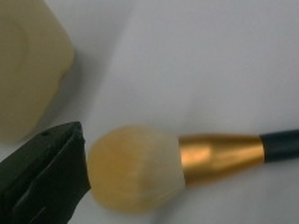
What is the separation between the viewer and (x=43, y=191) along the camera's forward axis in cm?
7.3

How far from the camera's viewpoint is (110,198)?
0.502 ft

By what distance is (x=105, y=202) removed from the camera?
15.4 cm

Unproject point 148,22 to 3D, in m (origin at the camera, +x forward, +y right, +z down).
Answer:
(0.214, 0.000, -0.063)

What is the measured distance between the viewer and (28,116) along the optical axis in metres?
0.188

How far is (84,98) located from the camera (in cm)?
20.3

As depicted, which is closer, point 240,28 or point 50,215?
point 50,215

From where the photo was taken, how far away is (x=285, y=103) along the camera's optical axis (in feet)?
0.592

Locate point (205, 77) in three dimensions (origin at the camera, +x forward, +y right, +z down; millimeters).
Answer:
(194, 37, -22)

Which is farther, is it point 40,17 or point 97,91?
point 97,91

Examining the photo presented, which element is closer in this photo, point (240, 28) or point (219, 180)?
point (219, 180)

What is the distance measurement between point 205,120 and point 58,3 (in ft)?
0.457

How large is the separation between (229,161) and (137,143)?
0.162 feet

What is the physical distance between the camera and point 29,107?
0.605ft

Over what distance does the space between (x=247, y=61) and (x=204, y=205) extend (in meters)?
0.096

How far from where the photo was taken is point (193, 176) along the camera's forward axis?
0.156m

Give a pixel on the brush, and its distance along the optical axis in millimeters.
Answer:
[188,162], 156 millimeters

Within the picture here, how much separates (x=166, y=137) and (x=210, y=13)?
101 millimetres
